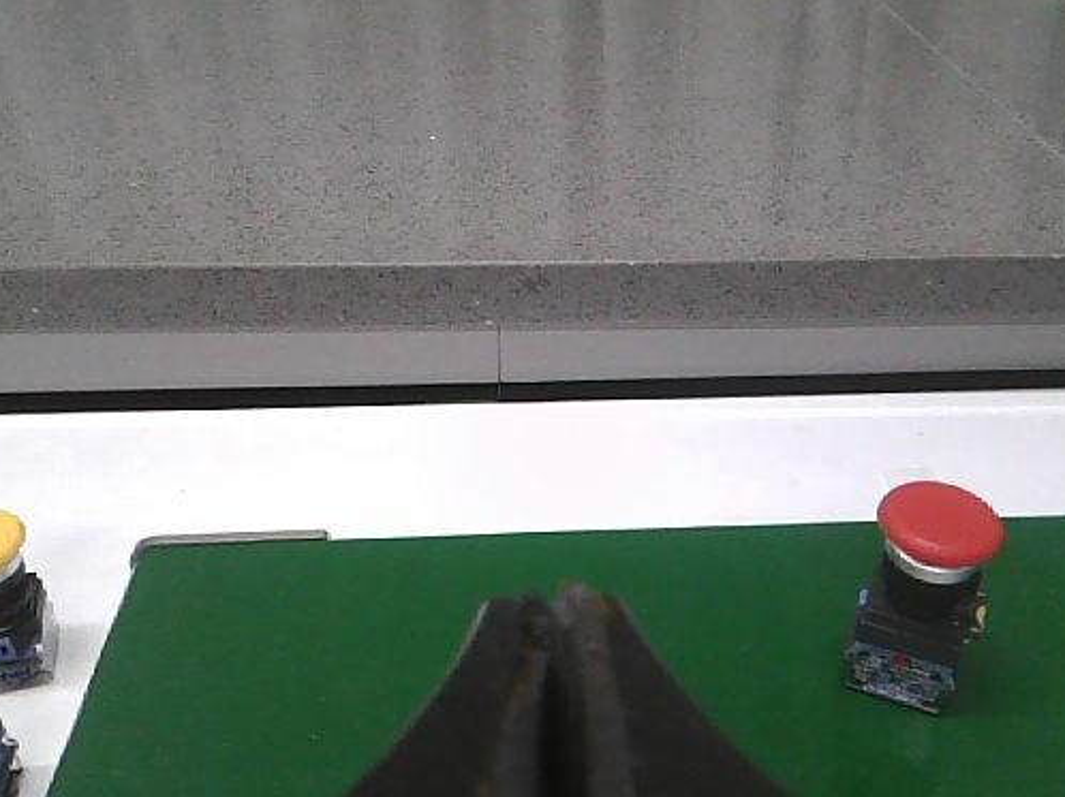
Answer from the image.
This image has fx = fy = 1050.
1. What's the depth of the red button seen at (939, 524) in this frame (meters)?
0.336 meters.
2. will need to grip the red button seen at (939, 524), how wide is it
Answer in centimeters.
3.7 centimeters.
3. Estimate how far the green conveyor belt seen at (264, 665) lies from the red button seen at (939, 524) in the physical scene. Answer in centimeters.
23.8 centimeters.
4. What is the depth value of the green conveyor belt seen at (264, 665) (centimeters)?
37.9 centimeters.
